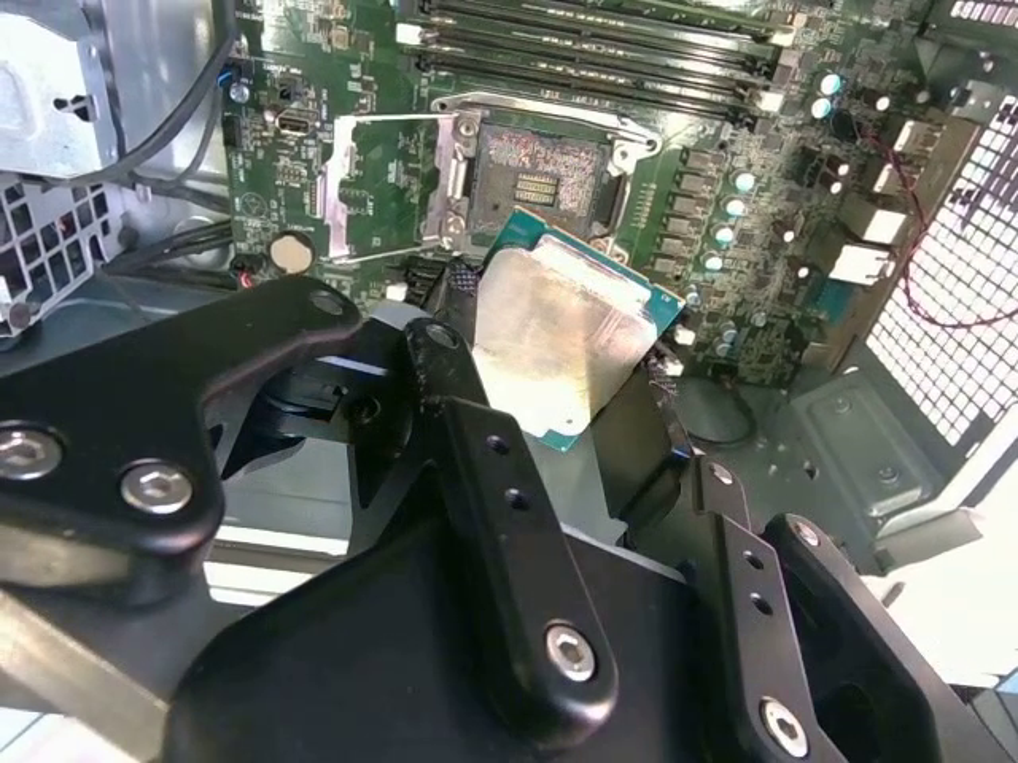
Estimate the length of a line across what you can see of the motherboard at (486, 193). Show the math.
Physical size ≈ 30.4 cm
Edge pixels: (231, 193), (899, 193)
Size in the image = 899 - 231 = 668 px
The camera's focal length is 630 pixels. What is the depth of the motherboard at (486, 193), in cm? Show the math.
Depth = focal length × physical size / size in the image = 630 × 30.4 / 668 = 28.7 cm
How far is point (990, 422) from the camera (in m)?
0.22
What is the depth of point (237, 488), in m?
0.23
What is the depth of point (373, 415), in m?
0.11
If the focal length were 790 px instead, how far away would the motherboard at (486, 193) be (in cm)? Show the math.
Depth = focal length × physical size / size in the image = 790 × 30.4 / 668 = 36.0 cm
